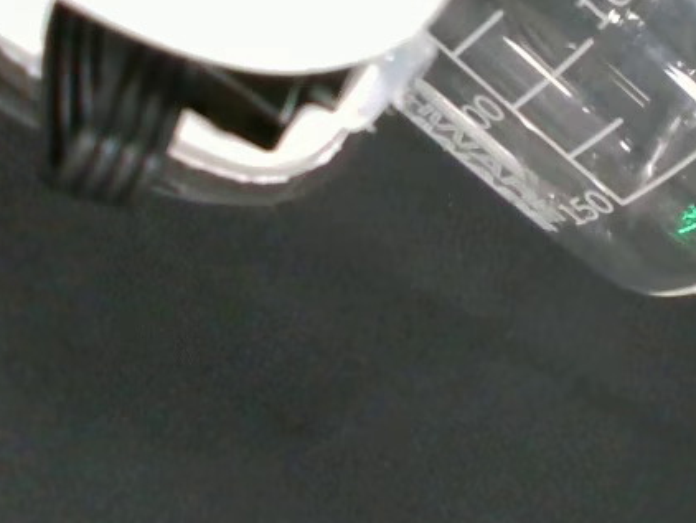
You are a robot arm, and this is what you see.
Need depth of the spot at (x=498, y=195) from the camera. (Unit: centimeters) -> 29.6 centimeters, roughly.
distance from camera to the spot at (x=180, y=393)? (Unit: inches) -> It's about 10.1 inches away.
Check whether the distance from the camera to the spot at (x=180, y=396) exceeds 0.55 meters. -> No
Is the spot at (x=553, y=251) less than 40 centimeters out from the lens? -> Yes
